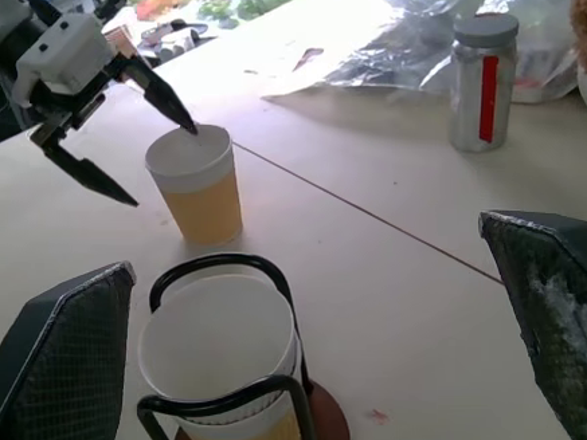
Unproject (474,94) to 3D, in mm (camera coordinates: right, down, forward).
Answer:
(156, -109, 470)

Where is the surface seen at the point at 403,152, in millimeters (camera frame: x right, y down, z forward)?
(106, -66, 523)

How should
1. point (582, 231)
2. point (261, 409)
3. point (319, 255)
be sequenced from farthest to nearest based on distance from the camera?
point (319, 255) → point (261, 409) → point (582, 231)

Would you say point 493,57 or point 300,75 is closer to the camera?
point 493,57

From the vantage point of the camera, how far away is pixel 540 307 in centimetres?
8.2

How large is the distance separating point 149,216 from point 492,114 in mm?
318

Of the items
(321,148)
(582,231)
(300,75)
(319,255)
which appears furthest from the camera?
(300,75)

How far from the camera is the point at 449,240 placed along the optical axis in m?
0.42

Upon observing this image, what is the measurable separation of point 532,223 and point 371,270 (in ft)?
1.05

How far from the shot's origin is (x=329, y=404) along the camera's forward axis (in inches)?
12.14

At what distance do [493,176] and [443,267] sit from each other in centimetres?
12.6

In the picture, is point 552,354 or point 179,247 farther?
point 179,247

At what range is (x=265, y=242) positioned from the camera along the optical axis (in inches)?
17.12

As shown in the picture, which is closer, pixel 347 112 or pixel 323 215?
pixel 323 215

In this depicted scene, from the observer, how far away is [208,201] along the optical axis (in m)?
0.41

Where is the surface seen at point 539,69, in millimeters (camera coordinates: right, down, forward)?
(247, -152, 551)

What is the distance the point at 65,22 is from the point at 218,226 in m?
0.19

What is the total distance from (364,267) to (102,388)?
1.097ft

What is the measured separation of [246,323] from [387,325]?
0.15 meters

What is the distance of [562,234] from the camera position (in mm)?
77

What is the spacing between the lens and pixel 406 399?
313mm

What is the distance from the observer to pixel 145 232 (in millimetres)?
461

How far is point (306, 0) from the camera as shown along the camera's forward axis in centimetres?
85.2
